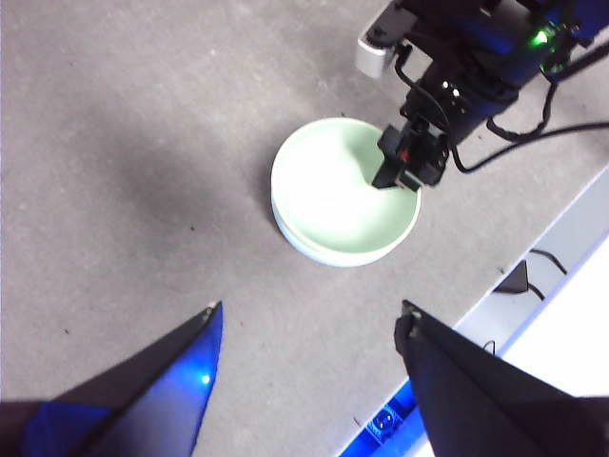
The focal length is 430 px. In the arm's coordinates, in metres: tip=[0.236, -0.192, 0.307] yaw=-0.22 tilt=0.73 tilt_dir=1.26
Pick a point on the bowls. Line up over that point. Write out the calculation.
Bowls: at (328, 195)
Spot straight below the gripper: (286, 370)
Gap right in the image ~ 0.040 m
Gap up in the image ~ 0.169 m
Image right, in the arm's axes = (cos(yaw), sin(yaw)) = (cos(-0.22), sin(-0.22)) = (0.976, -0.218)
Image up, in the arm's axes = (-sin(yaw), cos(yaw)) = (0.218, 0.976)
Move = gap right * image right + gap up * image up = 0.040 * (0.976, -0.218) + 0.169 * (0.218, 0.976) = (0.076, 0.156) m
Target = tip + move = (0.236, -0.192) + (0.076, 0.156) = (0.312, -0.036) m
Distance to move = sqrt(0.076**2 + 0.156**2) = 0.174 m
Already lined up (within 0.02 m)? 0.174 >= 0.02, so no
